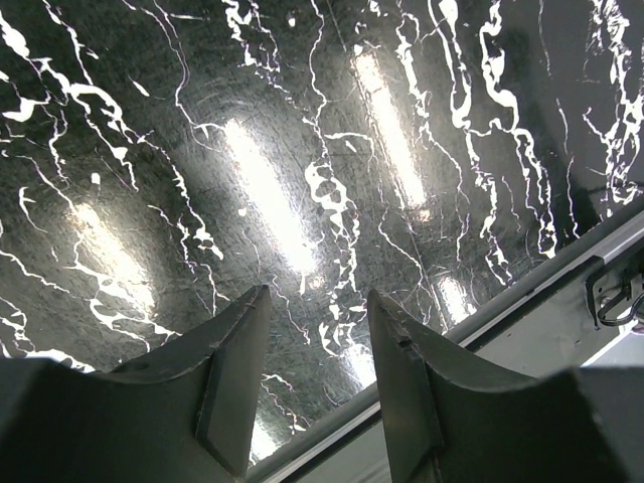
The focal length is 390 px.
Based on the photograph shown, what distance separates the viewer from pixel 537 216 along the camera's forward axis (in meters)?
0.375

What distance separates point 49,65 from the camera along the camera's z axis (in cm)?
21.0

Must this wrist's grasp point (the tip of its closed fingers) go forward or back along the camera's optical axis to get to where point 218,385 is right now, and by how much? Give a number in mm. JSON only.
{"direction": "back", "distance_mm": 69}

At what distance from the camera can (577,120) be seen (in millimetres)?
360

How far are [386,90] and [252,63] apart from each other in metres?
0.099

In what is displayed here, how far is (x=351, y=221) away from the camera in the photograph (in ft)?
0.995

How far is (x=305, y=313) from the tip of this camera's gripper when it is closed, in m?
0.165

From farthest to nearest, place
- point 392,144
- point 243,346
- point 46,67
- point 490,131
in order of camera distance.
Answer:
point 490,131 > point 392,144 > point 46,67 > point 243,346

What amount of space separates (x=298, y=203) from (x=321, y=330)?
0.352 ft

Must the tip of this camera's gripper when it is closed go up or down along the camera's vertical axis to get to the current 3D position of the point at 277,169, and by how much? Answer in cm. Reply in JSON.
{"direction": "up", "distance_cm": 7.2}

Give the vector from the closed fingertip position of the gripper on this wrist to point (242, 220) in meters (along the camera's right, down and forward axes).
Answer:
(-0.055, -0.036, 0.123)

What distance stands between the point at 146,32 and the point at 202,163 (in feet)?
0.259

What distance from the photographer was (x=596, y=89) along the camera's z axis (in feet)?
1.177

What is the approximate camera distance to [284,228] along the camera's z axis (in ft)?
0.934

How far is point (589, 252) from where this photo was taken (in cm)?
42.7

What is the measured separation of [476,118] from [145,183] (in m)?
0.257

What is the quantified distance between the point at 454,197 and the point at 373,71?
125 millimetres

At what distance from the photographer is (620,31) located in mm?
350

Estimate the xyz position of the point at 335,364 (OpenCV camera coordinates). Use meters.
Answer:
(0.010, 0.102, 0.334)

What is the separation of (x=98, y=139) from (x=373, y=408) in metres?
0.315

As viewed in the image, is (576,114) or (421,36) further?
(576,114)

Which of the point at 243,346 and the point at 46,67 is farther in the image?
the point at 46,67

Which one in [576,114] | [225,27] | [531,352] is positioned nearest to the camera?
[225,27]

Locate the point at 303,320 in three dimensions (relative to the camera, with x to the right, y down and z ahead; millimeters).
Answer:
(-16, 60, 311)

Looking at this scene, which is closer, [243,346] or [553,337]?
[243,346]

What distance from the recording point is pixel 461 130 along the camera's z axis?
1.041ft

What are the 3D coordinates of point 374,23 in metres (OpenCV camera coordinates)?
(0.035, -0.153, 0.268)
